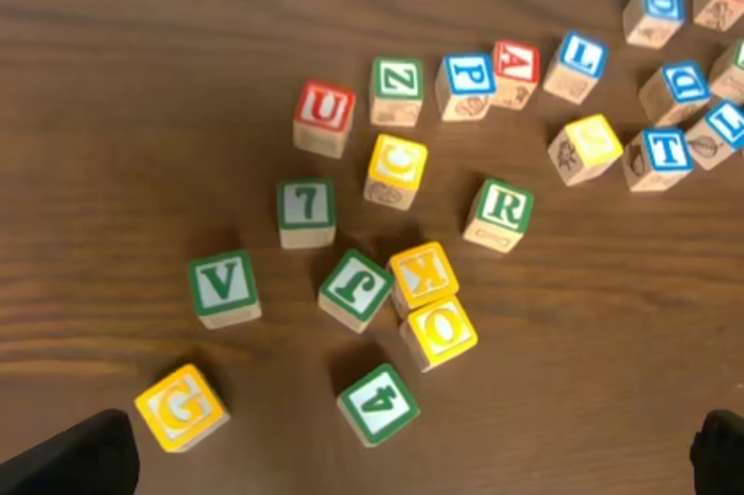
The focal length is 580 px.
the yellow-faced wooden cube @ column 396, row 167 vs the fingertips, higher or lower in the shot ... Higher.
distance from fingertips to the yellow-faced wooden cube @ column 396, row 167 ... 24.8 cm.
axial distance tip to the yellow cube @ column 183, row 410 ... 13.5 cm.
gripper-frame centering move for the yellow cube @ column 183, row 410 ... 10.5 cm to the left; 11.8 cm down.
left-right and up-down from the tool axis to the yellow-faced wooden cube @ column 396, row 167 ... 0.8 cm to the left; 3.6 cm down.
